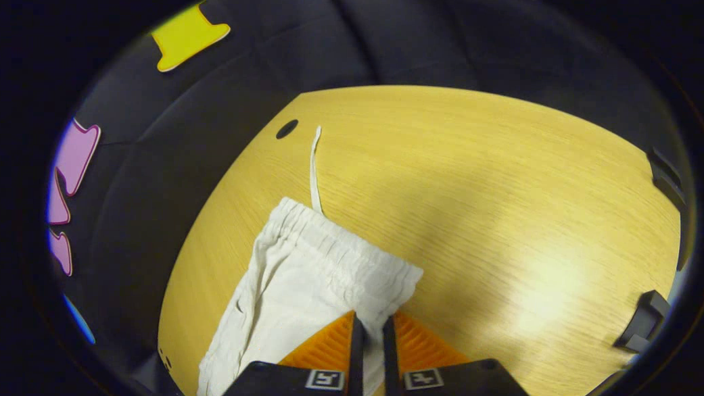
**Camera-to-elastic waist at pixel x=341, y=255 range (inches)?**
Around 6.2 inches.

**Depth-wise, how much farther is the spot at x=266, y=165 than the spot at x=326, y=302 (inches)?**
Around 7.6 inches.

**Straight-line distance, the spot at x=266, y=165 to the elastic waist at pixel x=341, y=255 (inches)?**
Around 9.7 inches.

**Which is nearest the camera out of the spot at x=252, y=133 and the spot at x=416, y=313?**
The spot at x=416, y=313.

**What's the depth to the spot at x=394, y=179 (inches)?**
Around 7.4 inches.

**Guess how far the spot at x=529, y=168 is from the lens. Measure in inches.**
Around 5.2 inches.

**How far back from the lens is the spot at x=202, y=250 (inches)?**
Around 11.9 inches.

